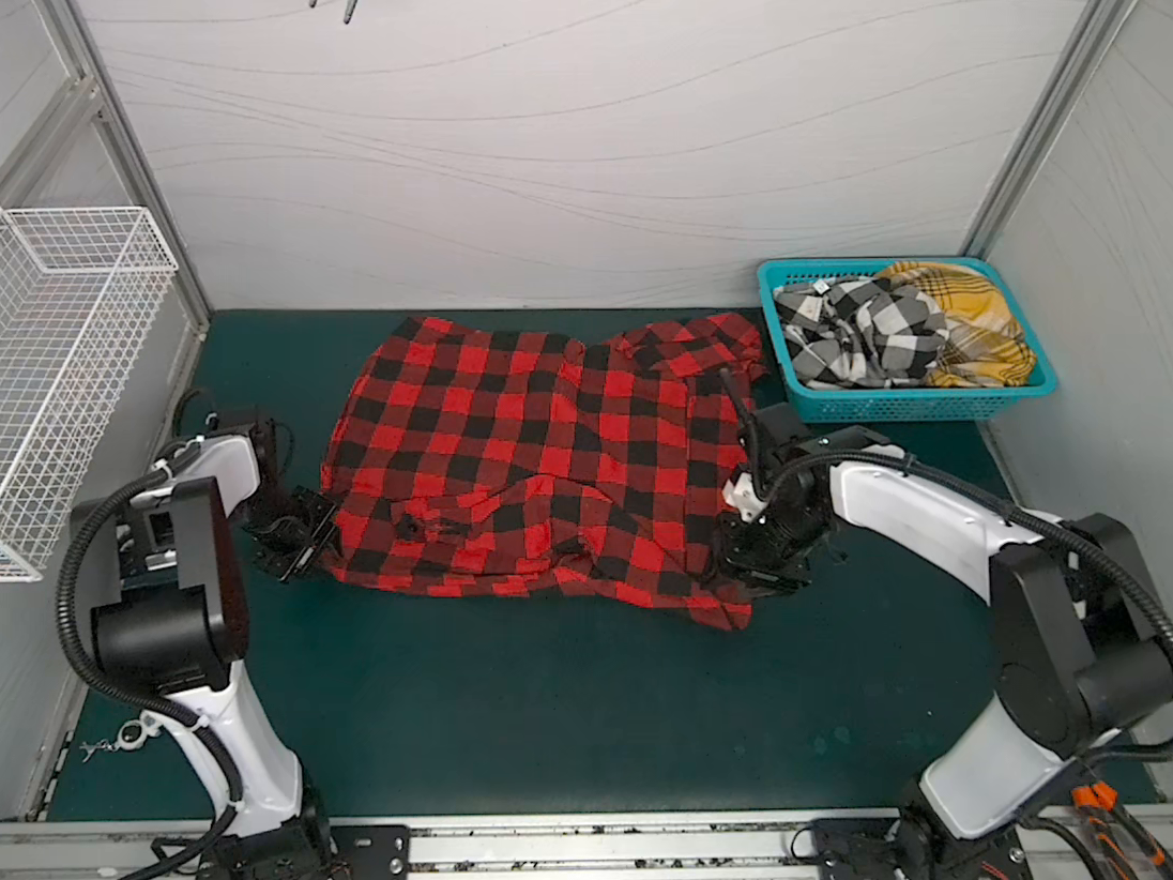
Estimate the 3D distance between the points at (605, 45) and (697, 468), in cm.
54.4
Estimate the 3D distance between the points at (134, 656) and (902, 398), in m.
0.930
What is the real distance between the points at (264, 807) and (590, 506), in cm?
50.0
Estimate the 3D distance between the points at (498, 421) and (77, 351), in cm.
56.0
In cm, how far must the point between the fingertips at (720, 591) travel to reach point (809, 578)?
11.2
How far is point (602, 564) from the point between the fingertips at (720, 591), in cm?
13.9
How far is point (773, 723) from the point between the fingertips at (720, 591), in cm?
14.6
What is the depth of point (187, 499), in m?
0.530
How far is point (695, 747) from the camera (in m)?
0.830
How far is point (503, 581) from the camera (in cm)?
92.1
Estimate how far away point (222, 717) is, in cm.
55.1
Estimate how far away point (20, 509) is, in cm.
58.7
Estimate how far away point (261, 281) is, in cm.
123.2
